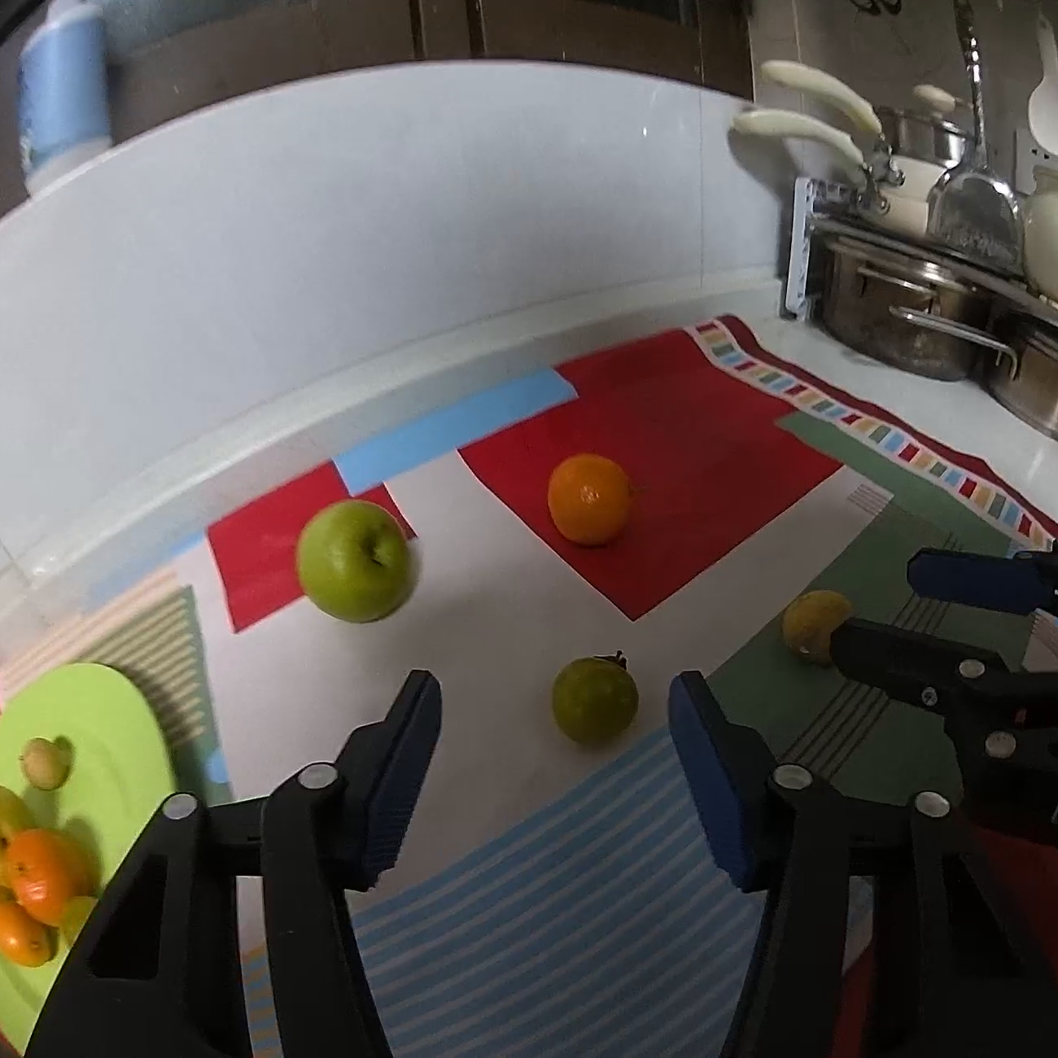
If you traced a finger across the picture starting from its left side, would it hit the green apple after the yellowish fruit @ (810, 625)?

No.

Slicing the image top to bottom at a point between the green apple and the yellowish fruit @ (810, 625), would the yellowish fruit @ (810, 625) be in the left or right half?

Right.

